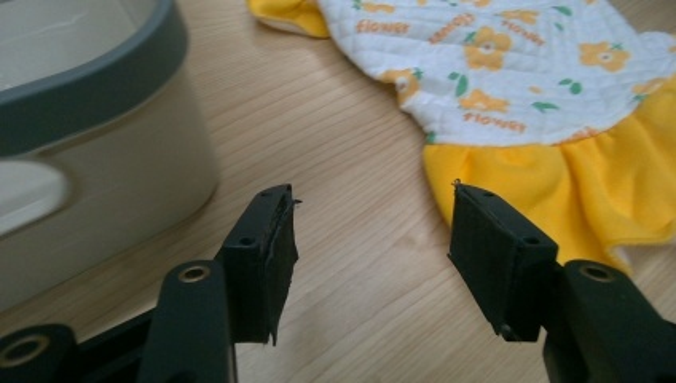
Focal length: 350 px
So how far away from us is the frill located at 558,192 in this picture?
Approximately 17.5 centimetres
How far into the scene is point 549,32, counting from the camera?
Approximately 22.5 centimetres
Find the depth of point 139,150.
Approximately 11.5 centimetres
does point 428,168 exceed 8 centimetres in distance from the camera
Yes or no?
Yes
